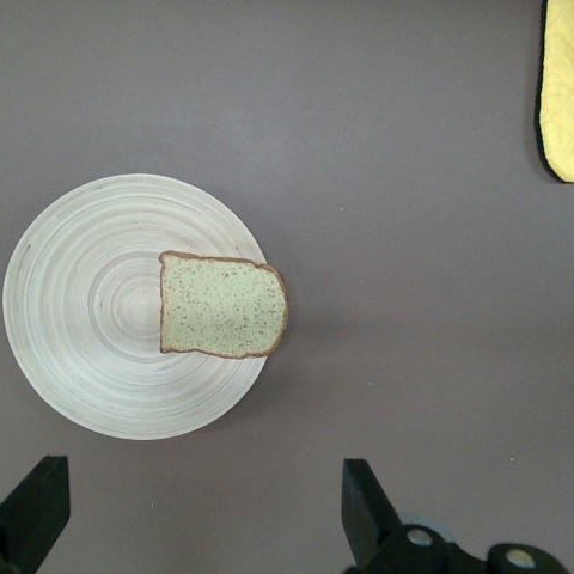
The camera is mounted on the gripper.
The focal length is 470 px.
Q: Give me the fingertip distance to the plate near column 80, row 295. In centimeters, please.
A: 41.1 centimeters
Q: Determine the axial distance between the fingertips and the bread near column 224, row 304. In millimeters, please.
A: 343 millimeters
